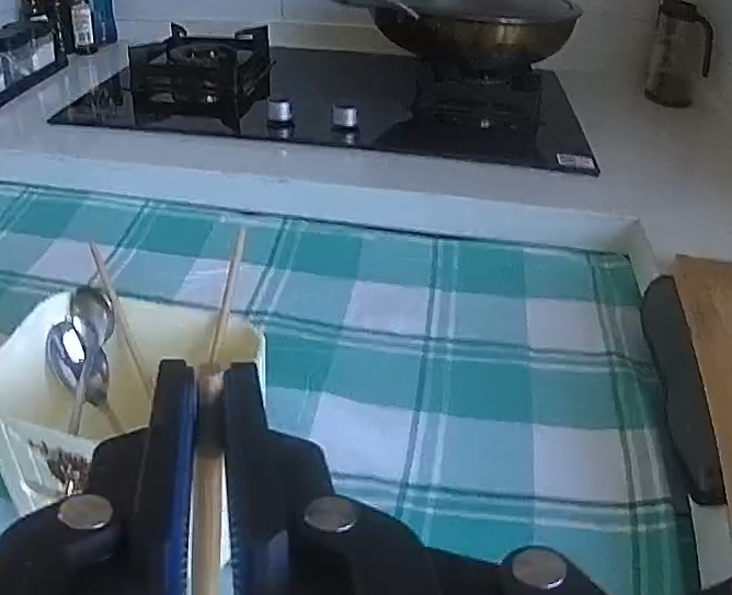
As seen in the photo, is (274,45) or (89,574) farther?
(274,45)

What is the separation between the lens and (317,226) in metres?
0.794

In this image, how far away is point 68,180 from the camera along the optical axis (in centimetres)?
81.5

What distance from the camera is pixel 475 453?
0.535 m

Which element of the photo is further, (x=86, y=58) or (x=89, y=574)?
(x=86, y=58)

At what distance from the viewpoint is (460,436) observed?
550mm

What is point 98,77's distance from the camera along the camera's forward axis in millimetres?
1064

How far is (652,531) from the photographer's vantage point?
46.5 cm

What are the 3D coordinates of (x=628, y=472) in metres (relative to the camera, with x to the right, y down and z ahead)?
(0.221, 0.146, 0.515)

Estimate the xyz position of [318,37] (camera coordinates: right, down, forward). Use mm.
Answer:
(-82, -510, 1263)

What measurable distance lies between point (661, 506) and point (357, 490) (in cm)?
24.3

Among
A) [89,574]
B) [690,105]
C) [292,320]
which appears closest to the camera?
[89,574]

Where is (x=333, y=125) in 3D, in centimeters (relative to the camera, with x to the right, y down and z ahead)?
(-4.1, -23.4, 90.2)

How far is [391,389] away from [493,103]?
20.88 inches

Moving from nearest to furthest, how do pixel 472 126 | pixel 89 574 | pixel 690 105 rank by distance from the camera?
pixel 89 574, pixel 472 126, pixel 690 105

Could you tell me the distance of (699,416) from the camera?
0.486m

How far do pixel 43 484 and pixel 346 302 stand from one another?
370 mm

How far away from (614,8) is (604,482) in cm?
101.7

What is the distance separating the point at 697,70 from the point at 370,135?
641 millimetres

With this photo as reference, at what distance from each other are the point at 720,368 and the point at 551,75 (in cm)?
80.9

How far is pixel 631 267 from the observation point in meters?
0.756

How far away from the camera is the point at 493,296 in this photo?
70.8 cm

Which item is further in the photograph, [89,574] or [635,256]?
[635,256]
